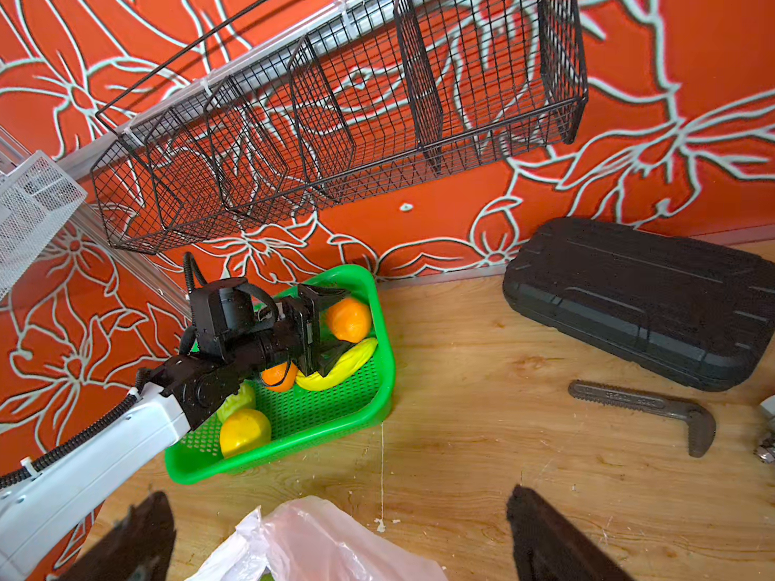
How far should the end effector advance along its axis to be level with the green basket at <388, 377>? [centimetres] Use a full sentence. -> Depth-wise, along the approach, the green basket at <388, 377> lies in front of the fingers by 29.3 cm.
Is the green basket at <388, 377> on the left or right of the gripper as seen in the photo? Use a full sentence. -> Measured against the claw, the green basket at <388, 377> lies right.
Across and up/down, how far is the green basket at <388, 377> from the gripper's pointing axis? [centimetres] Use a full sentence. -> The in-plane displacement from the gripper axis to the green basket at <388, 377> amounts to 6.2 cm to the right and 18.5 cm down.
